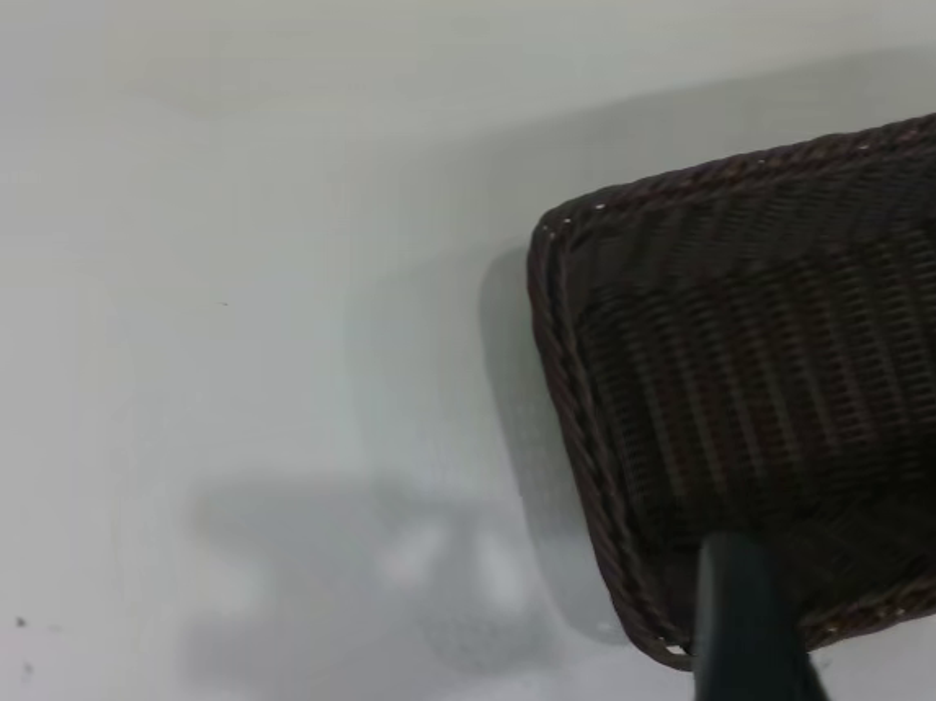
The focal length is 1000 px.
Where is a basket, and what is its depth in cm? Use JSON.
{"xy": [784, 381], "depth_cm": 50.7}
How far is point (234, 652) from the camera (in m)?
0.46
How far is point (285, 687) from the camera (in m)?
0.46
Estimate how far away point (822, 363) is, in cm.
51.2
